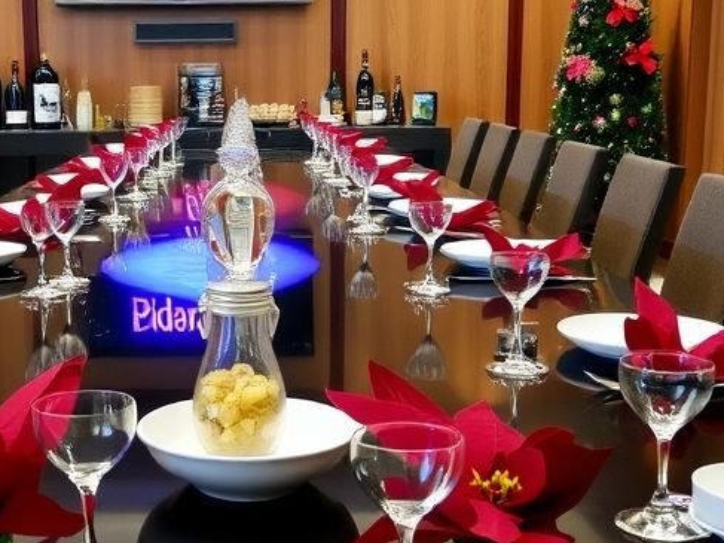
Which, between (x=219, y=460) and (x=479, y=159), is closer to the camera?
(x=219, y=460)

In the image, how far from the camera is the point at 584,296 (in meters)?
2.01

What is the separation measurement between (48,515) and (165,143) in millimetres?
3518

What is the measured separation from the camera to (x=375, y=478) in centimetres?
82

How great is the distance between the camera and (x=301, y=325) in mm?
1746

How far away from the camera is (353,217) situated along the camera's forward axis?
2.89 metres

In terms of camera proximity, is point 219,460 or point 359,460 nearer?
point 359,460

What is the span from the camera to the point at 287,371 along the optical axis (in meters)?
1.47

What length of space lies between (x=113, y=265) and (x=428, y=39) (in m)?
4.58

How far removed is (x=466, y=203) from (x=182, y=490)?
207cm

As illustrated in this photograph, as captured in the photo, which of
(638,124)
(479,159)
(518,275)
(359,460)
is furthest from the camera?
(638,124)

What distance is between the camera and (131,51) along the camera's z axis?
21.0 feet

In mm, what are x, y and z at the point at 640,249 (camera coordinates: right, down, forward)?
(629, -53, 2734)

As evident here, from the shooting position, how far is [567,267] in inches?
88.0

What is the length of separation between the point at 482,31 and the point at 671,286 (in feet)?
14.0

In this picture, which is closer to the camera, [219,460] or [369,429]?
[369,429]

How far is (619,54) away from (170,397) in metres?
4.97

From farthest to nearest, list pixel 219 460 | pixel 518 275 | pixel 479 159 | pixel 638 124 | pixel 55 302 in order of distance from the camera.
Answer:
pixel 638 124
pixel 479 159
pixel 55 302
pixel 518 275
pixel 219 460

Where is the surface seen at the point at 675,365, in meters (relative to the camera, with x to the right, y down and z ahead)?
(0.27, 0.08, 1.05)

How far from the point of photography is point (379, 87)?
21.4 feet

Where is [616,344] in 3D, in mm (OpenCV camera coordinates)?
(329, 95, 1565)

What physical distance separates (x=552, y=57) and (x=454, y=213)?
13.8 feet

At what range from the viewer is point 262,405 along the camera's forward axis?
3.35 ft
